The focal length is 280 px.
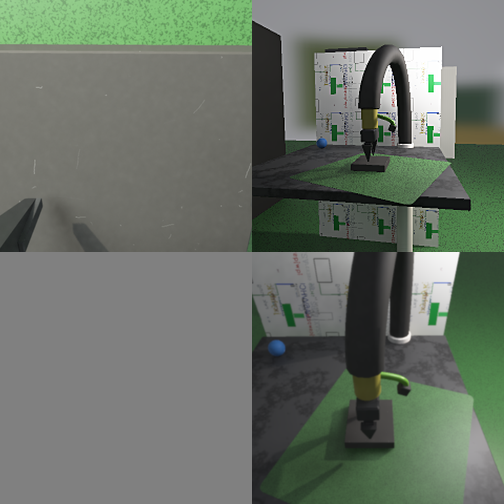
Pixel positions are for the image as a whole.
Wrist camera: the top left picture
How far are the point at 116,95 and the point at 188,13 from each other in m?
0.049

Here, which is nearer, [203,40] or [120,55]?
[120,55]

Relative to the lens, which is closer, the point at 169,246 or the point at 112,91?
the point at 112,91

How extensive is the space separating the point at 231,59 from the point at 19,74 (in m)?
0.081

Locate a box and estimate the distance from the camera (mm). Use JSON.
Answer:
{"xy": [114, 141], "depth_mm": 119}

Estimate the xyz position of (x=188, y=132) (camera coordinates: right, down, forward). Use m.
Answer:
(0.026, 0.003, 0.118)

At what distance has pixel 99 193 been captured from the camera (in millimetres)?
129

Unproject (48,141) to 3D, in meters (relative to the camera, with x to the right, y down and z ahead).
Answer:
(-0.033, 0.007, 0.119)

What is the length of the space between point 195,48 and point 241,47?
2.3 centimetres

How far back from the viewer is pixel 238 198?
0.425 ft

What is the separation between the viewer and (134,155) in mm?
122

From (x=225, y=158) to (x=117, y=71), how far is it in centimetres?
5.9

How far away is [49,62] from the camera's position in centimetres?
10.7

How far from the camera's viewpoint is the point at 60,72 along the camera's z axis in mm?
108

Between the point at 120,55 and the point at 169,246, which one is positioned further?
the point at 169,246

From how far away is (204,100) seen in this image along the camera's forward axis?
4.42 inches

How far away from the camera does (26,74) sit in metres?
0.109

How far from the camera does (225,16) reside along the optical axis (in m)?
0.123
